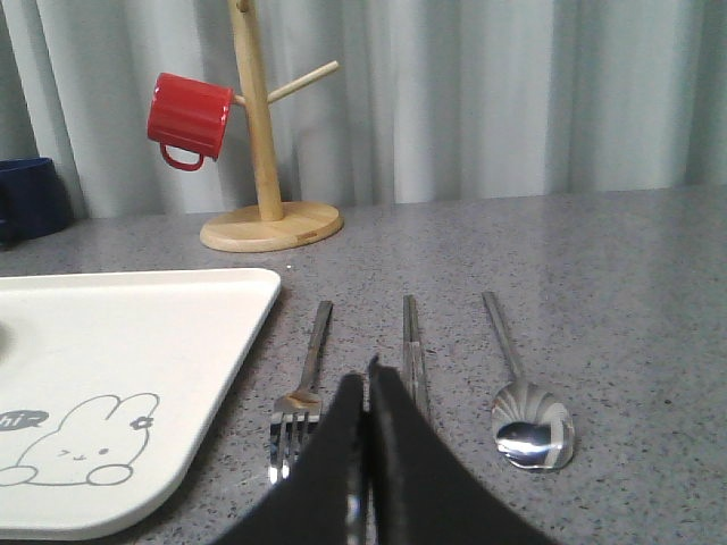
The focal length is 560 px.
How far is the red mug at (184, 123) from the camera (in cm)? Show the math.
Actual size ≈ 6.7 cm
Opposite edges: (149, 115), (223, 133)
Size in pixels = sqrt((223 - 149)^2 + (133 - 115)^2) = 76 px
Depth = focal length * actual size / size in pixels = 560 * 6.7 / 76 = 49.4 cm
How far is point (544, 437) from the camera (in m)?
0.251
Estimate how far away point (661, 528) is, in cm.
21.1
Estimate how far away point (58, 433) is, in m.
0.289
